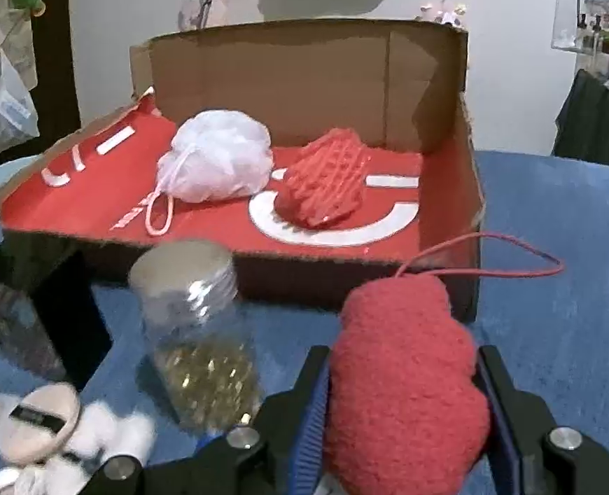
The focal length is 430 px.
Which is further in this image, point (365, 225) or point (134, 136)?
point (134, 136)

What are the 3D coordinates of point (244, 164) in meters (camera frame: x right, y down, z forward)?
(-0.048, -0.063, 0.326)

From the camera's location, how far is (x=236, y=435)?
0.080 m

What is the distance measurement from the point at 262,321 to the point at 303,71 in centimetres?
29.2

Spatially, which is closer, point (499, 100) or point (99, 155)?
point (99, 155)

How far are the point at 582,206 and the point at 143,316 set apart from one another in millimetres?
358

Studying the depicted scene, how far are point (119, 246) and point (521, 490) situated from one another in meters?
0.241

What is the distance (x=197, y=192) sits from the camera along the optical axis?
0.333 metres

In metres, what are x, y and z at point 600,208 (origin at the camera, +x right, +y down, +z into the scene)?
(0.264, -0.036, 0.319)

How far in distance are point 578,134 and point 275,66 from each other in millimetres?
1005

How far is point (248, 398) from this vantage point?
175 mm

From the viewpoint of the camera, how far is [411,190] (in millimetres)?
363

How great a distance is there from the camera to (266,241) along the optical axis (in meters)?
0.303

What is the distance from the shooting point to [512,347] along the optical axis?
0.659ft

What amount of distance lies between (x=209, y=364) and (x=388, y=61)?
1.147 ft

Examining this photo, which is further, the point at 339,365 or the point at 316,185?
the point at 316,185

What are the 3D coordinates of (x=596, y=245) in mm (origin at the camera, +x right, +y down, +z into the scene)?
(220, -2, 273)

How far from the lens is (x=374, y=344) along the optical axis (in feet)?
0.330

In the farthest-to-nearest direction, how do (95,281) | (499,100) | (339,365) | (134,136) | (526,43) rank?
(499,100), (526,43), (134,136), (95,281), (339,365)

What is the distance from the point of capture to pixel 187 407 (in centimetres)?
17.0

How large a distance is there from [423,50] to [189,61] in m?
0.260

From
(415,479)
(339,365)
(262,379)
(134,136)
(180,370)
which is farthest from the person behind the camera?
(134,136)

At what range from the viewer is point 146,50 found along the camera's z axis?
1.476 feet
